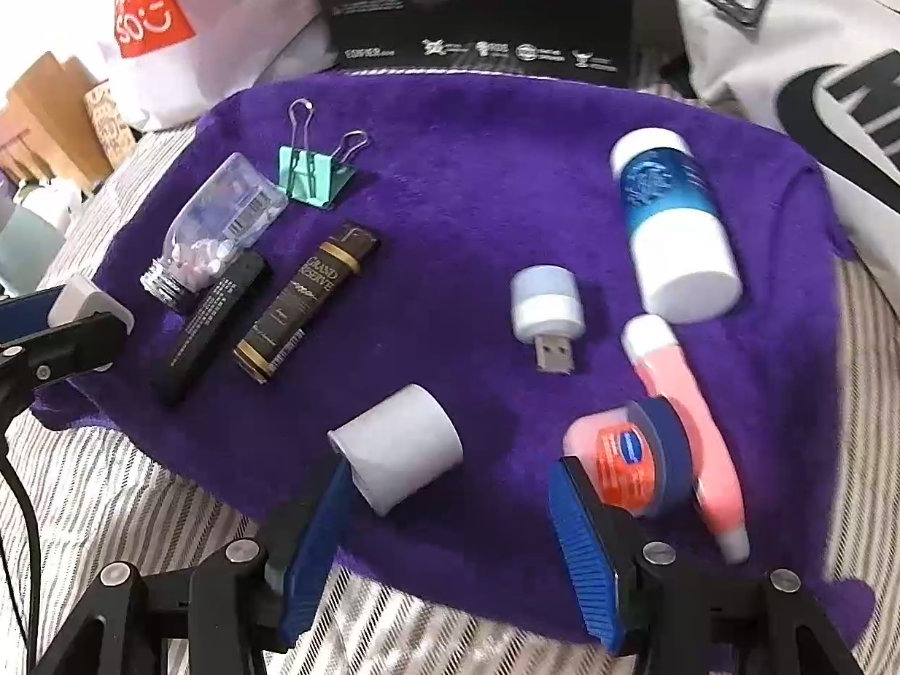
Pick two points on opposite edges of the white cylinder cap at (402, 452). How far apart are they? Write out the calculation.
Physical size ≈ 2.8 cm
Edge pixels: (375, 406), (423, 486)
Size in pixels = √((423 - 375)² + (486 - 406)²) = 93 px
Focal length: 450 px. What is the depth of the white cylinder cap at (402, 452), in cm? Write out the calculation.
Distance from the camera = focal length · physical size / size in pixels = 450 · 2.8 / 93 = 13.5 cm
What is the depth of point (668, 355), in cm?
13.8
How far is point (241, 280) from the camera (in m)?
0.189
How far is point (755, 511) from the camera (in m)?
0.115
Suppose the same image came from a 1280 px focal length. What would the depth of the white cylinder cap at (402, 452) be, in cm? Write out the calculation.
Distance from the camera = focal length · physical size / size in pixels = 1280 · 2.8 / 93 = 38.5 cm
